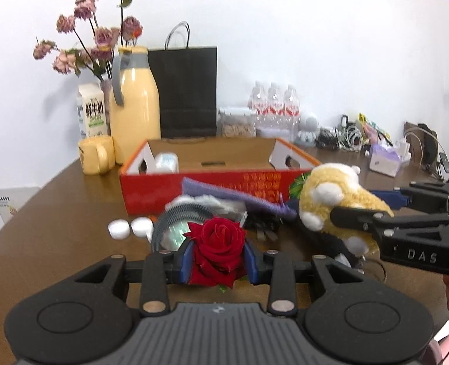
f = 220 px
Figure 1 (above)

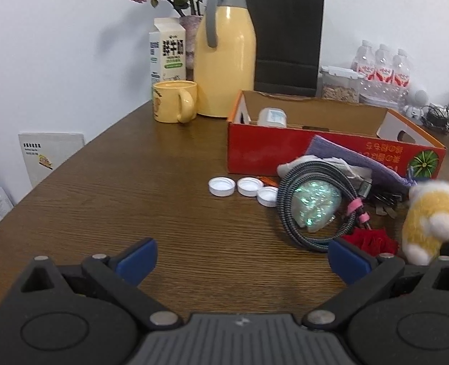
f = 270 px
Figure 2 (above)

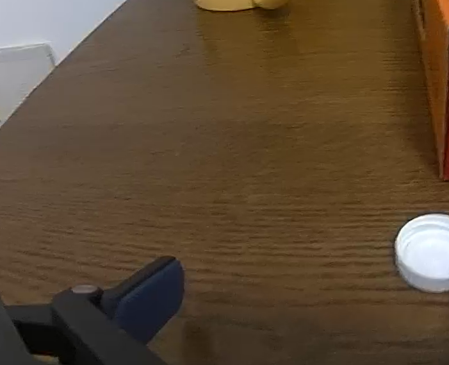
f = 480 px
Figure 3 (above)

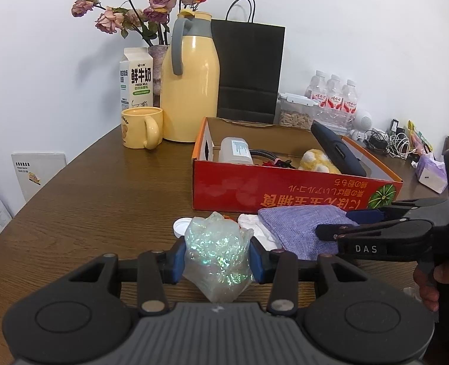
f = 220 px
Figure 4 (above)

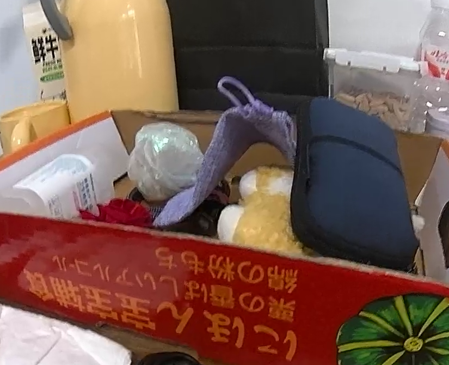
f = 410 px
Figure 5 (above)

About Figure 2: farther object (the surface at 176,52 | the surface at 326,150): The surface at 176,52
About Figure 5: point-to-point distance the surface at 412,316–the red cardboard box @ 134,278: 11.9 cm
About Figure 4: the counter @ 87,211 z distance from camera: 25.5 cm
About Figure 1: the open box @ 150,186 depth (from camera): 30.2 cm
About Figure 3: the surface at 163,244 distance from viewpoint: 19.9 cm
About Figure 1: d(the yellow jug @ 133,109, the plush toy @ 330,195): 48.5 cm
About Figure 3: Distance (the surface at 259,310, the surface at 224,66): 18.4 cm
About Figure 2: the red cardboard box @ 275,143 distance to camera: 32.8 cm
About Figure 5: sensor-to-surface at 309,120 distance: 25.4 cm
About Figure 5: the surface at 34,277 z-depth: 20.4 cm
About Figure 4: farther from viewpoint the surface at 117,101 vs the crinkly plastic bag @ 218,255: The surface at 117,101
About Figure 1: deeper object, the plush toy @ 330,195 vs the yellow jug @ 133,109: The yellow jug
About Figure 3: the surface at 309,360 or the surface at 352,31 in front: The surface at 309,360
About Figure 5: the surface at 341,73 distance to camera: 47.2 cm
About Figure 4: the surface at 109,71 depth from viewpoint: 63.0 cm
